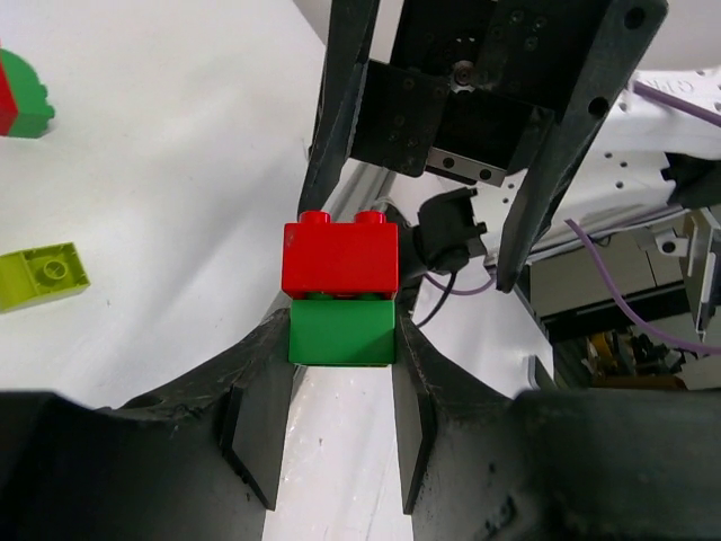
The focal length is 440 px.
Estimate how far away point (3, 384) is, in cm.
25.8
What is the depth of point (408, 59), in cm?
21.6
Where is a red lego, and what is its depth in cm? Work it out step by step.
Position in the image: (339, 259)
Opposite edges: (283, 255), (397, 255)
Span in the image = 397 - 283 = 114 px
Physical span ≈ 3.1 cm
Depth = focal length · physical span / span in the image = 440 · 3.1 / 114 = 12.0 cm
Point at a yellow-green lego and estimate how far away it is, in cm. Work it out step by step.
Position in the image: (49, 273)
Opposite edges: (34, 248), (46, 301)
Span in the image = √((46 - 34)² + (301 - 248)²) = 54 px
Physical span ≈ 3.4 cm
Depth = focal length · physical span / span in the image = 440 · 3.4 / 54 = 27.7 cm
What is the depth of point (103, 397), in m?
0.296
